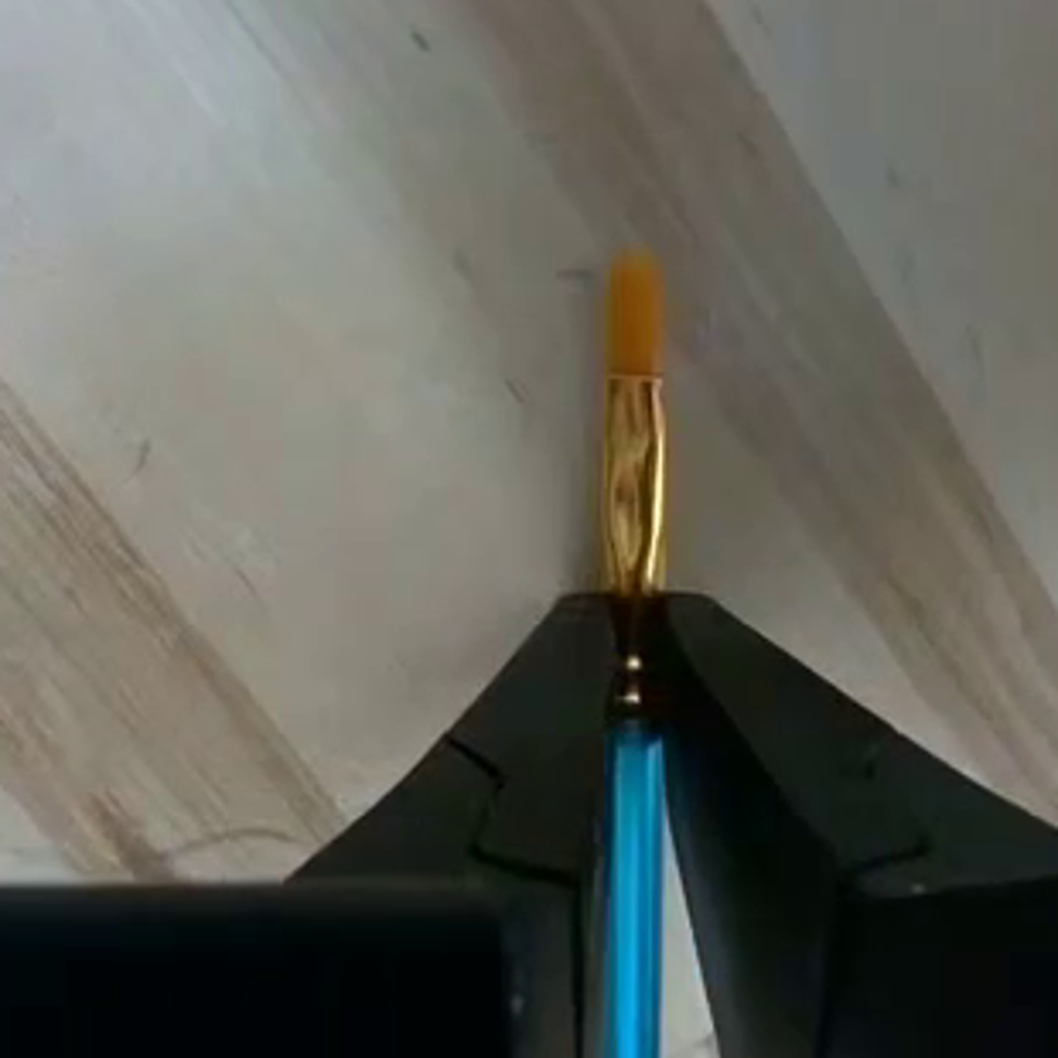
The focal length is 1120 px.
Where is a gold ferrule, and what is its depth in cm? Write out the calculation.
Position in the image: (636, 445)
Edge pixels: (633, 377), (633, 595)
Size in pixels = 595 - 377 = 218 px
Actual size ≈ 2.1 cm
Distance from the camera = focal length × actual size / size in pixels = 1120 × 2.1 / 218 = 10.8 cm
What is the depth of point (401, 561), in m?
0.105
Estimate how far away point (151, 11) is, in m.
0.095
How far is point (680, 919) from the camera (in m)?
0.114
